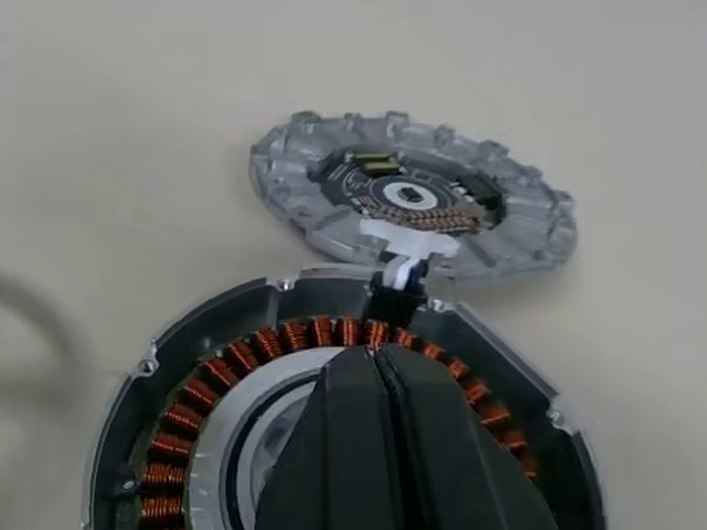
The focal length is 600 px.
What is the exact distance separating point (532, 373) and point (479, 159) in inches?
3.38

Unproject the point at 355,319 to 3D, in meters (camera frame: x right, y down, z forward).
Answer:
(0.000, 0.012, 0.135)

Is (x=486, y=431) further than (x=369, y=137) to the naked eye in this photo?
No

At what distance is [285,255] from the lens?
164 mm

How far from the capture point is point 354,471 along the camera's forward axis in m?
0.063

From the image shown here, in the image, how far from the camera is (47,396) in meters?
0.127

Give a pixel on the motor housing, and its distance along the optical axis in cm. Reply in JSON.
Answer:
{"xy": [221, 462], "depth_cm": 10.6}

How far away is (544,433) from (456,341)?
0.026 meters

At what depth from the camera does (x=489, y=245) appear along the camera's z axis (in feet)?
0.492

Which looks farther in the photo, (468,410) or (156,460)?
(156,460)

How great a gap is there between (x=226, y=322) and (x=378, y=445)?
0.213 feet

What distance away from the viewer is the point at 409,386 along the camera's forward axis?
0.250 ft

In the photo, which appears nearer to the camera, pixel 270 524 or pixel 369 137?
pixel 270 524

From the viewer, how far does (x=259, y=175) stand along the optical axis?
155 mm

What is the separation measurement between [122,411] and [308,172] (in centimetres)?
8.5

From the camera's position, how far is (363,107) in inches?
8.13

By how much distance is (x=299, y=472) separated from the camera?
0.066 meters

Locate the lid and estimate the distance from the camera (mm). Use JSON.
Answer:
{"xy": [415, 212], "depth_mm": 163}

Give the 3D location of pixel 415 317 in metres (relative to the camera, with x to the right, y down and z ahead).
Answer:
(0.014, 0.012, 0.135)
